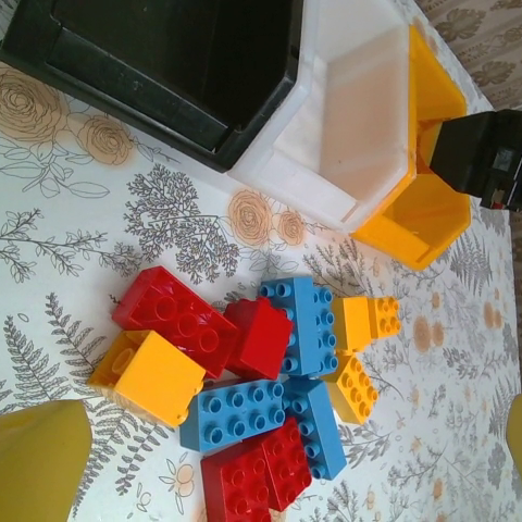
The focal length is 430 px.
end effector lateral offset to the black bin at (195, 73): left by 6.4cm
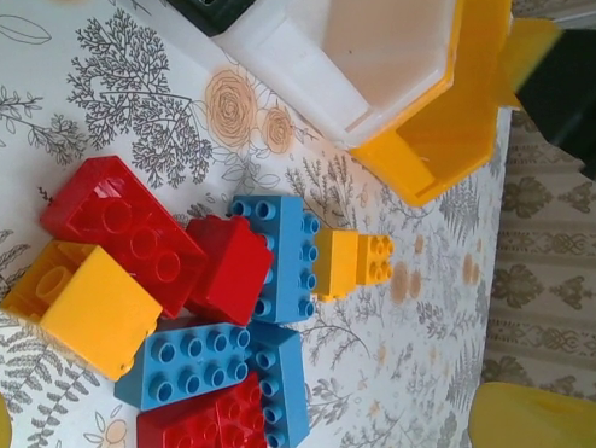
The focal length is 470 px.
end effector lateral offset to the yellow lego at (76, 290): left by 5.1cm
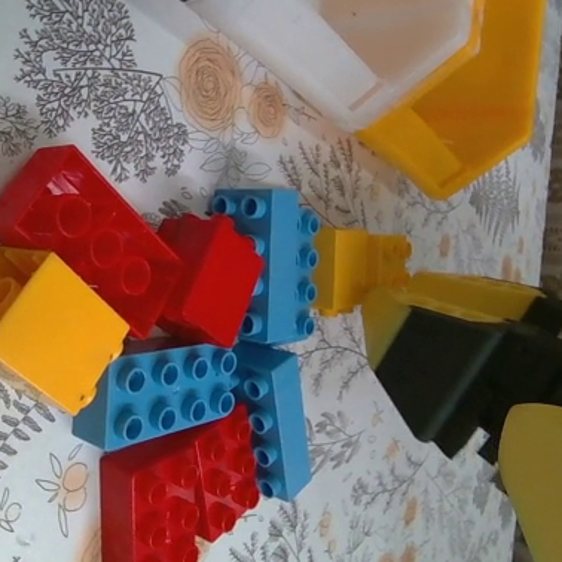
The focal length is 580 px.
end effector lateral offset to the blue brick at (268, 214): right by 2.4cm
